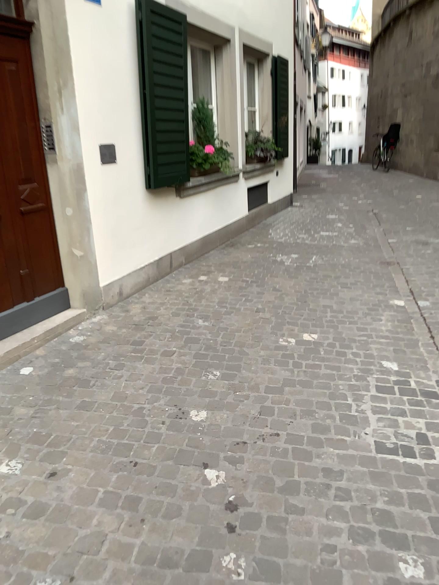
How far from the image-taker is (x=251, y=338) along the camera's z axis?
11.2 ft

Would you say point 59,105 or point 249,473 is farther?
point 59,105

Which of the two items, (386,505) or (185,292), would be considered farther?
(185,292)

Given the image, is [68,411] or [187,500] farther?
[68,411]

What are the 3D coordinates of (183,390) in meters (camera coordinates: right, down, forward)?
(-0.21, 0.57, 2.75)

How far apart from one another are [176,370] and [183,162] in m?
2.57

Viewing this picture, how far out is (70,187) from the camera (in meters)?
3.52

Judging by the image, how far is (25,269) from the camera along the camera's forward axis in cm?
339

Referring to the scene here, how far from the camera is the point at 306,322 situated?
369cm

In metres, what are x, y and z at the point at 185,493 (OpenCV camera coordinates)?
(-0.14, 0.84, 2.01)

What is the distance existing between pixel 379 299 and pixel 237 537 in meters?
2.85

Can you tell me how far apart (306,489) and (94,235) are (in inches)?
97.0

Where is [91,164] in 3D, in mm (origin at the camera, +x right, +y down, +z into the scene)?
(-968, -949, 3658)

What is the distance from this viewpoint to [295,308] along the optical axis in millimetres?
3951

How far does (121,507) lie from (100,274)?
222 centimetres

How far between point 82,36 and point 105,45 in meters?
0.24

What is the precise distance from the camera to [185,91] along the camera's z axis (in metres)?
4.73

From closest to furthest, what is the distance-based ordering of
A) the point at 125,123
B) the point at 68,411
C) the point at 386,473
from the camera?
the point at 386,473 → the point at 68,411 → the point at 125,123

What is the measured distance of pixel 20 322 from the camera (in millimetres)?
3350

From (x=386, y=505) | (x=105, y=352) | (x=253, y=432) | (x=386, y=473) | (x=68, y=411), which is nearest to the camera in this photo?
(x=386, y=505)

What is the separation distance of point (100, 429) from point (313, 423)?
1.06 metres

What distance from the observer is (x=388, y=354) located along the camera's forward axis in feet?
10.5

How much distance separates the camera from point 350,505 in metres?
1.94
